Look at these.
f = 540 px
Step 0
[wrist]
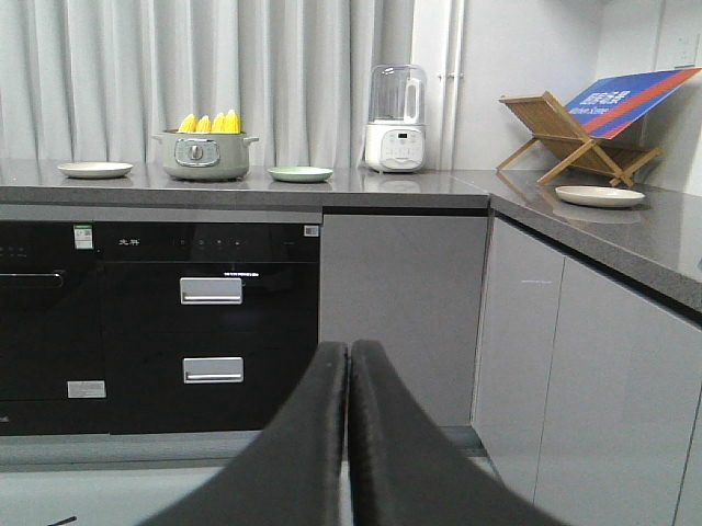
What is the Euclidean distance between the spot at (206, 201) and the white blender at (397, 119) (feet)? 2.7
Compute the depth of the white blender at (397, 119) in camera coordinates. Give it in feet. 6.4
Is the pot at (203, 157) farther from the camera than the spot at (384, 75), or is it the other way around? spot at (384, 75)
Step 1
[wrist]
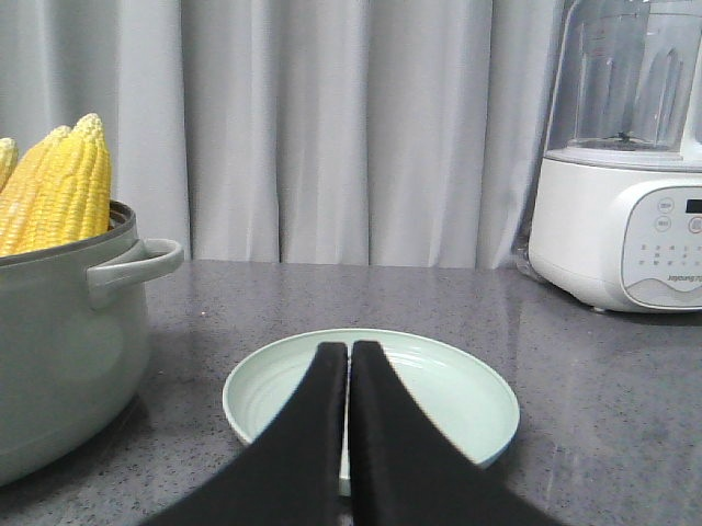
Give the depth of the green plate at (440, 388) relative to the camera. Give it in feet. 1.4
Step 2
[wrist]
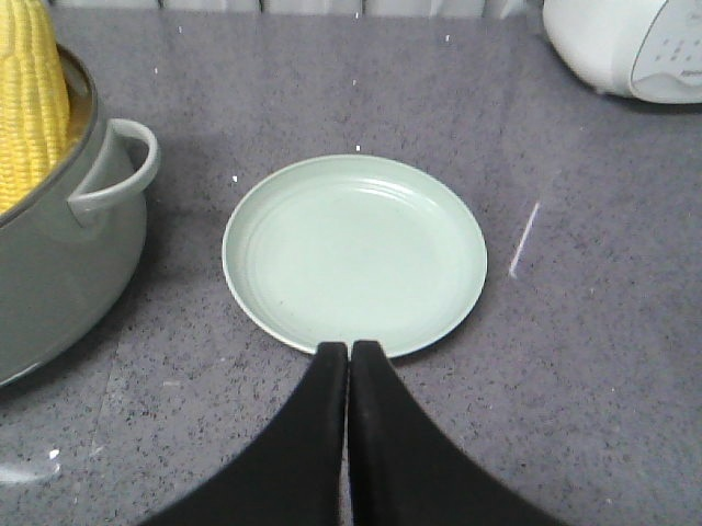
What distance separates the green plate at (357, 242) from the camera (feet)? 1.4
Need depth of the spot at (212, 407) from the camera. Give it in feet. 1.2
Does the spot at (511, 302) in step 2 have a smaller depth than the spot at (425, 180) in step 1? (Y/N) Y
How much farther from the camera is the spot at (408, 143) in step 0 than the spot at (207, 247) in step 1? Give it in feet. 3.6
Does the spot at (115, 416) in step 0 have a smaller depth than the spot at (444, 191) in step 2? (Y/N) N
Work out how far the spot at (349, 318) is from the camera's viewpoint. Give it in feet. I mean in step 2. 1.3
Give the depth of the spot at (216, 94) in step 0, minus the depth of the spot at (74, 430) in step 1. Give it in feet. 5.4
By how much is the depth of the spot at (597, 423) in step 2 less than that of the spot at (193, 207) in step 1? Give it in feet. 1.3
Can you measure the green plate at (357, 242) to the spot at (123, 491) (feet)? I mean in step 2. 0.8
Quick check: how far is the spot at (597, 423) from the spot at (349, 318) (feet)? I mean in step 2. 0.6
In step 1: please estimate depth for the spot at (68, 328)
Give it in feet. 1.0
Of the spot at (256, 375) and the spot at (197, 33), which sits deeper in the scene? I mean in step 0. spot at (197, 33)
